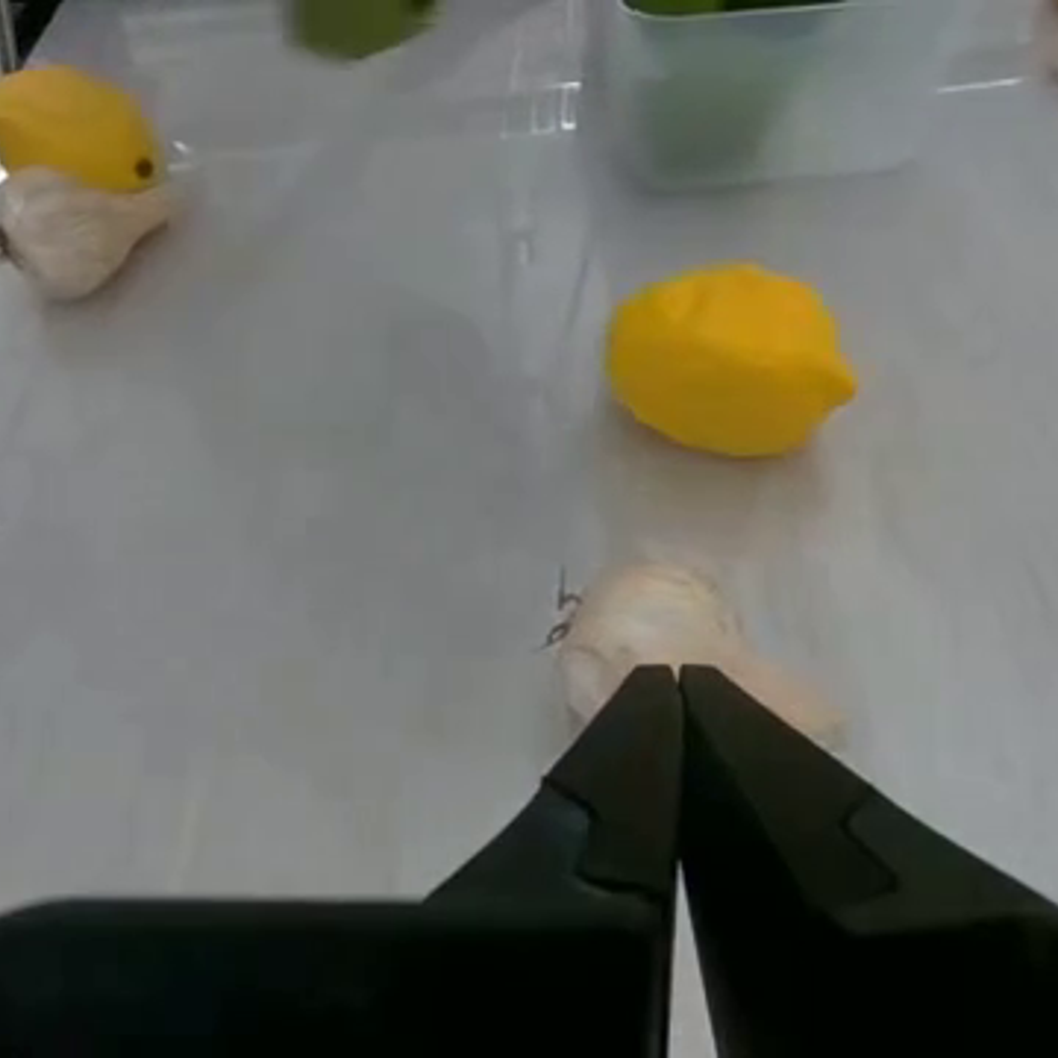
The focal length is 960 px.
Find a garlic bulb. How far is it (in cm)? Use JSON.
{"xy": [69, 224], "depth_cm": 30.6}
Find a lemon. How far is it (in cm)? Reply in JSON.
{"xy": [727, 368], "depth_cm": 24.7}
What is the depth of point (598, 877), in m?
0.06
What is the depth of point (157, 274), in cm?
33.5
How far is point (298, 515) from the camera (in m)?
0.27
